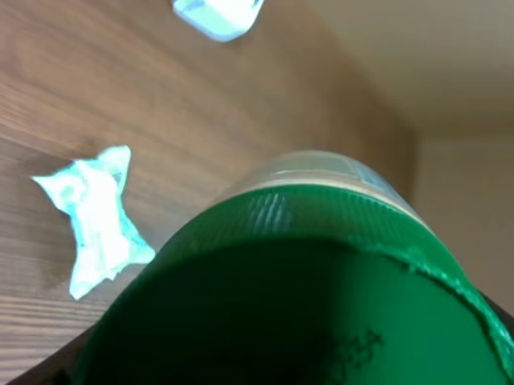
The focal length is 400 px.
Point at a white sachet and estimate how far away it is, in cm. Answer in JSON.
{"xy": [84, 187], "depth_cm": 33.0}
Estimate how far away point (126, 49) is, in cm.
39.3
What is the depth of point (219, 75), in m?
0.48
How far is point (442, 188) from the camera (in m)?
0.85
